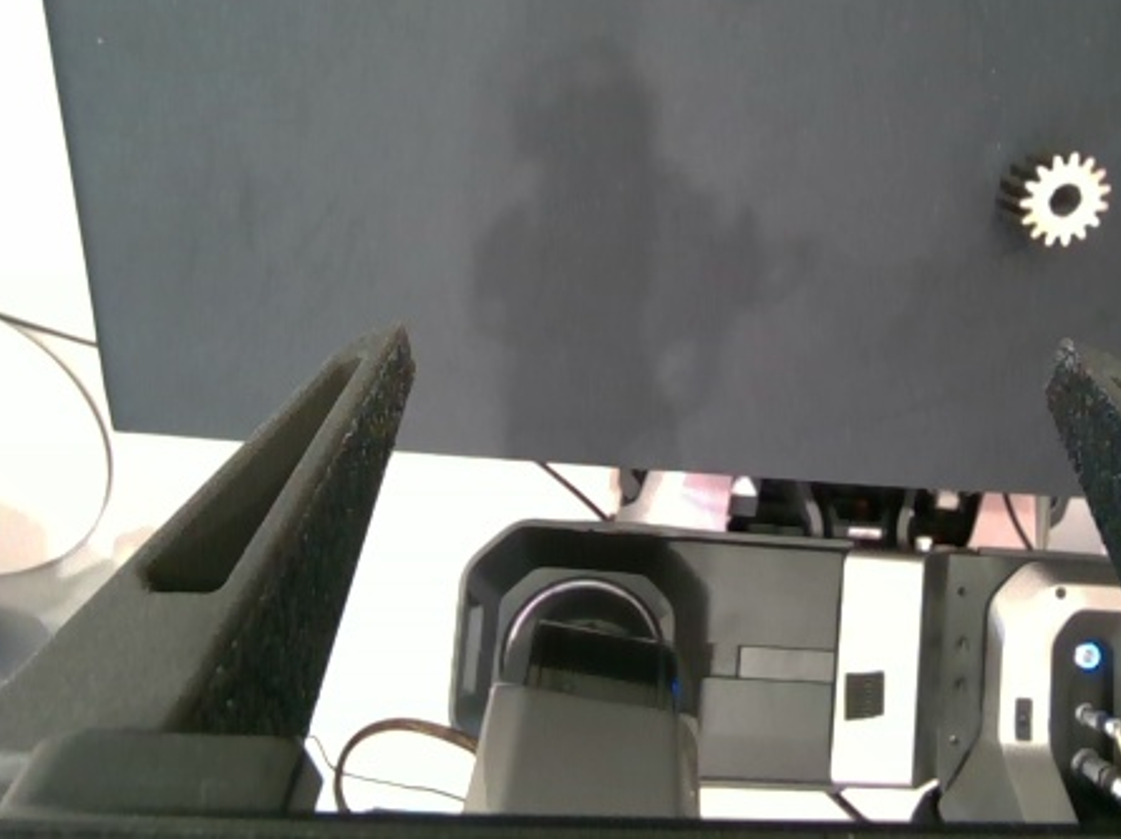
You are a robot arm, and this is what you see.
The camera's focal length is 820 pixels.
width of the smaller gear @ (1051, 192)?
1.6 inches
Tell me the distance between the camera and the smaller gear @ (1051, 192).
14.9 inches
